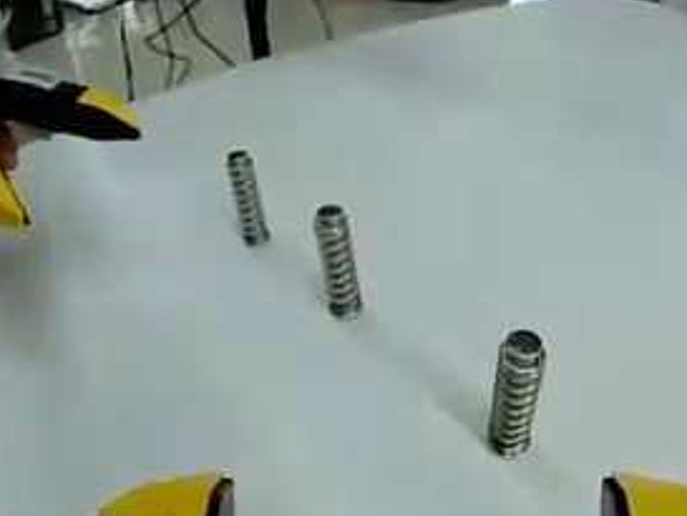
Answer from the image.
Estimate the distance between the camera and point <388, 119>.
Estimated at 46.1 cm.

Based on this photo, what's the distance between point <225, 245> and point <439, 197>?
I'd say 14.1 cm.

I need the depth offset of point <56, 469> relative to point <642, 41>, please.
That's about -45.0 cm.

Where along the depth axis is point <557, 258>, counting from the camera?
Close to 27.9 cm.

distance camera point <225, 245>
I'd say 32.9 cm.

